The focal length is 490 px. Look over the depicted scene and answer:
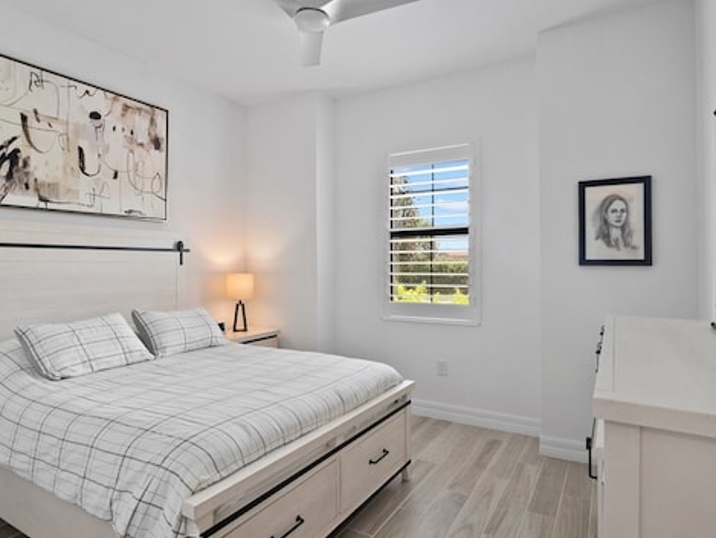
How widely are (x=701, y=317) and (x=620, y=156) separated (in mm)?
986

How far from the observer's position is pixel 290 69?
3.64 meters

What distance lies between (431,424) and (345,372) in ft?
4.68

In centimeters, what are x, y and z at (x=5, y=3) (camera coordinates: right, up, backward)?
(-199, 150, -279)

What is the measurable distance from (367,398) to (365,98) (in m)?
2.73

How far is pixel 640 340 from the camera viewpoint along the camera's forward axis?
1.64m

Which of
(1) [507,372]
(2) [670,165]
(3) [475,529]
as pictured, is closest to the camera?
(3) [475,529]

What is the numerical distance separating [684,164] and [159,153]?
3413mm

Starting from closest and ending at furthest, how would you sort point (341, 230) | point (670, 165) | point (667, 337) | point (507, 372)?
point (667, 337) → point (670, 165) → point (507, 372) → point (341, 230)

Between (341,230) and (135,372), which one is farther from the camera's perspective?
(341,230)

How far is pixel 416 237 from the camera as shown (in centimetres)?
393

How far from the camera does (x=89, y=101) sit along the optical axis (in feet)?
10.4

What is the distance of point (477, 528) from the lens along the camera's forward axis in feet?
7.48

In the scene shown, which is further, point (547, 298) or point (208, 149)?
point (208, 149)

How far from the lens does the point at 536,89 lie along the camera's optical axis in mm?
3391

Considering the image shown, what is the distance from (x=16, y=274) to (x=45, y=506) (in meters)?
1.40

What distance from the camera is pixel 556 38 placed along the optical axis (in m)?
3.01

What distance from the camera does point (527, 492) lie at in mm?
2597

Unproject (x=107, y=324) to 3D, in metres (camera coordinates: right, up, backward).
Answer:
(-1.45, -0.32, -2.86)

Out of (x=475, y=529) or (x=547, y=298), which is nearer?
(x=475, y=529)

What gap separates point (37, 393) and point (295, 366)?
3.87 feet

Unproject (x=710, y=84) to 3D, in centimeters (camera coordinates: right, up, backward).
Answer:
(165, 86, -225)

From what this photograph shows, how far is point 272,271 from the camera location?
4.34 metres
